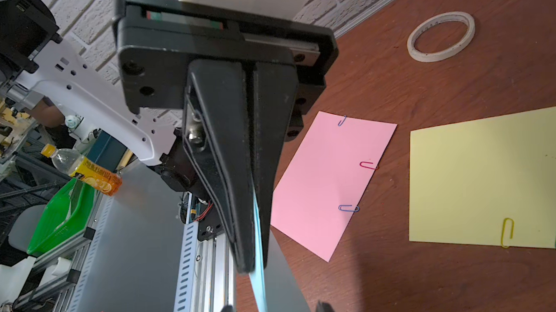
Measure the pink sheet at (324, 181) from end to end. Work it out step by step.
True size ~ 20.4 cm
Endpoints: (294, 239), (358, 119)
Size in pixels = sqrt((358 - 294)**2 + (239 - 119)**2) = 136 px
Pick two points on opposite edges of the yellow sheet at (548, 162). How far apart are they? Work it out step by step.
True size ~ 14.5 cm
Endpoints: (548, 247), (549, 108)
Size in pixels = sqrt((549 - 548)**2 + (247 - 108)**2) = 139 px
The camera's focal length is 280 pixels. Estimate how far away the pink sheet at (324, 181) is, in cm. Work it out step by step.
Distance from the camera = focal length * true size / size in pixels = 280 * 20.4 / 136 = 42.0 cm
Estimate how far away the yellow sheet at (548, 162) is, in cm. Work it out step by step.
Distance from the camera = focal length * true size / size in pixels = 280 * 14.5 / 139 = 29.2 cm
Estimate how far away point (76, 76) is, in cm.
36.1
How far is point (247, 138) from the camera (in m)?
0.119
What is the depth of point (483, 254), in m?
0.274
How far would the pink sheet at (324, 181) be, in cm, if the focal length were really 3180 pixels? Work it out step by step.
Distance from the camera = focal length * true size / size in pixels = 3180 * 20.4 / 136 = 477.0 cm
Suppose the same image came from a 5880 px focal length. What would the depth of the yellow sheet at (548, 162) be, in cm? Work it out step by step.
Distance from the camera = focal length * true size / size in pixels = 5880 * 14.5 / 139 = 613.4 cm
